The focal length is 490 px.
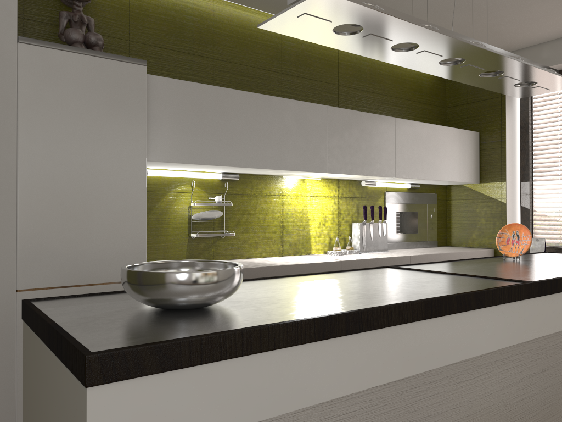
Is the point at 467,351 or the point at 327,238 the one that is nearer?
the point at 467,351

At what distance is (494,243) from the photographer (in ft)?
13.1

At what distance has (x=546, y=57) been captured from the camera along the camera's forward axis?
12.1 ft

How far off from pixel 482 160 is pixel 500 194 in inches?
13.2

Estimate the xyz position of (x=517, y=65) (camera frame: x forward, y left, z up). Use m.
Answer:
(2.02, -0.98, 0.60)

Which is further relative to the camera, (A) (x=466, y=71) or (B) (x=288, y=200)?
(B) (x=288, y=200)

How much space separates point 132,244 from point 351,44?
1.28m

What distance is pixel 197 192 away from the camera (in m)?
2.93

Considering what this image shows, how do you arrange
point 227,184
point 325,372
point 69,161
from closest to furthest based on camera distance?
point 325,372 < point 69,161 < point 227,184

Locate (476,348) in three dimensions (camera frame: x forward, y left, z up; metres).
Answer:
(1.47, -0.59, -0.41)

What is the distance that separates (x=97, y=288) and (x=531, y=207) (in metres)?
3.38

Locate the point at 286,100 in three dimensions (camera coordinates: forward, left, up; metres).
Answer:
(2.91, -0.03, 0.66)

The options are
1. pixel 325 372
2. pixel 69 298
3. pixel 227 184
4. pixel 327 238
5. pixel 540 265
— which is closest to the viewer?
pixel 325 372

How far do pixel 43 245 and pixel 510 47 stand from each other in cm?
358

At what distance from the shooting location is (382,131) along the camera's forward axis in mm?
3399

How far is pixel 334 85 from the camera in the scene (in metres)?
3.59

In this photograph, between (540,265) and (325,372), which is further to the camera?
(540,265)

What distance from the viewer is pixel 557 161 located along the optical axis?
380 centimetres

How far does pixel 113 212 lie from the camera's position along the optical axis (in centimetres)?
217

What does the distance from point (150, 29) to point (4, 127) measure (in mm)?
1147

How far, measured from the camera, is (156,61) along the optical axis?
109 inches

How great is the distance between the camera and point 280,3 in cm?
300

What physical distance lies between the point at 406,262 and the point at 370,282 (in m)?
1.73
